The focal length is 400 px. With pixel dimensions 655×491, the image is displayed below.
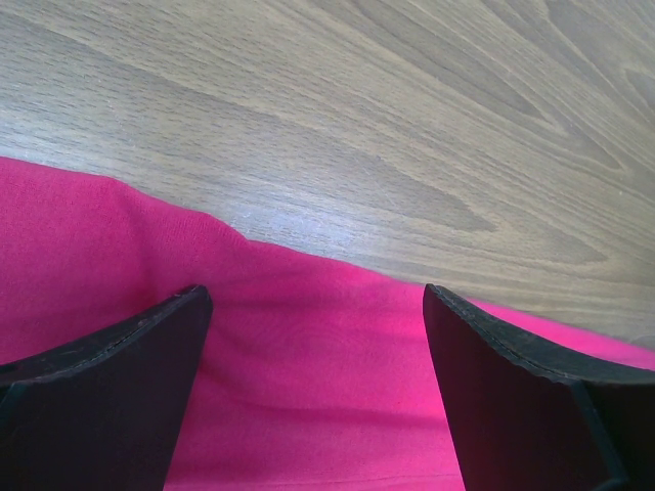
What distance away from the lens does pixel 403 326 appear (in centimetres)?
19.6

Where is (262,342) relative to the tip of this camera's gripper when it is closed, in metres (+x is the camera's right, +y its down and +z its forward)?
(-0.022, 0.021, 0.013)

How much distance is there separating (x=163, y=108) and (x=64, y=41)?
34mm

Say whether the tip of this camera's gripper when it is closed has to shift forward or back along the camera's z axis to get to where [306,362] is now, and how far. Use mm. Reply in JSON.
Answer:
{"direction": "forward", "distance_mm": 21}

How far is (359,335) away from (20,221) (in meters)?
0.134

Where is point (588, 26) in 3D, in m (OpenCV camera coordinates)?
(0.182, -0.158, 0.278)

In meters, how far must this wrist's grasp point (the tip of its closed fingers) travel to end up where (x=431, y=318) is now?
0.043

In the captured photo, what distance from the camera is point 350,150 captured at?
18.4cm

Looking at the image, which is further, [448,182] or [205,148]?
[448,182]

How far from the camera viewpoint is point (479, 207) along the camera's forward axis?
0.755 ft

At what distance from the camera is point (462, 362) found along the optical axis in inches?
4.30

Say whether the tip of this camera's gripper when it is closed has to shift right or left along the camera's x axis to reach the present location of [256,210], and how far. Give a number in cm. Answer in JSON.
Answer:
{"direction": "left", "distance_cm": 2.4}

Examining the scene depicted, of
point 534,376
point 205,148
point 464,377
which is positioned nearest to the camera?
point 534,376

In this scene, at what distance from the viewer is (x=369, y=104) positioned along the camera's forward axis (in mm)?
188

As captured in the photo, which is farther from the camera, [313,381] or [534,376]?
[313,381]

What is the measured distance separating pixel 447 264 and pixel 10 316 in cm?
19.0

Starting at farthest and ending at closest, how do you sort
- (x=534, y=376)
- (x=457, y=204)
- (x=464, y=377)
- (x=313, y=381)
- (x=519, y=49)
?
(x=519, y=49), (x=457, y=204), (x=313, y=381), (x=464, y=377), (x=534, y=376)

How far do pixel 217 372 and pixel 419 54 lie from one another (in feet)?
0.586

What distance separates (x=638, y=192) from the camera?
32.6 centimetres

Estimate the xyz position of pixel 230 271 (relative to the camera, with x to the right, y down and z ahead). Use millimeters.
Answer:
(-38, 8, 154)

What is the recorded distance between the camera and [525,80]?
246 mm

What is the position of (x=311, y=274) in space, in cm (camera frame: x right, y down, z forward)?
(-0.8, 1.0, 17.1)

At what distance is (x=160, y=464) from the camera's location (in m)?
0.109

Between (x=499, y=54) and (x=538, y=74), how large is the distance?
0.126ft

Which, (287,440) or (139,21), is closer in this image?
(139,21)

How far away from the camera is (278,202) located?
0.550 ft

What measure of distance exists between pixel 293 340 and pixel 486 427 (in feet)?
0.301
